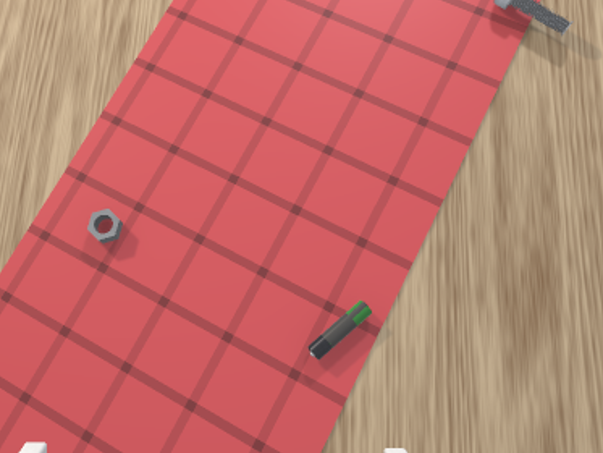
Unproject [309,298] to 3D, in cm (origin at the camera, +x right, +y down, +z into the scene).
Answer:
(0.4, 4.5, 39.9)

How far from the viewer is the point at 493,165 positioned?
1.406 feet

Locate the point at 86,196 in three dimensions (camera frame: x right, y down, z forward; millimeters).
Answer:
(-146, -20, 410)

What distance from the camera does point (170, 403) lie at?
37.9 centimetres

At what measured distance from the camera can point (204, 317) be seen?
1.290 ft

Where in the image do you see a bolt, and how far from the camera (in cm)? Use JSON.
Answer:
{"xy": [529, 7], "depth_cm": 44.5}

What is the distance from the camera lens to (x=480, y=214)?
0.420 meters

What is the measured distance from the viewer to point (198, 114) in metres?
0.429

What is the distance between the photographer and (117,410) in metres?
0.376

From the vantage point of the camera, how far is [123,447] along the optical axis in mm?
371

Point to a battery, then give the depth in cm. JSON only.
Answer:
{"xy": [340, 330], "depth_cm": 38.5}

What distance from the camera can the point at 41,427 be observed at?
37.1 cm

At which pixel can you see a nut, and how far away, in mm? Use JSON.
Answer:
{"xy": [99, 219], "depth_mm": 401}
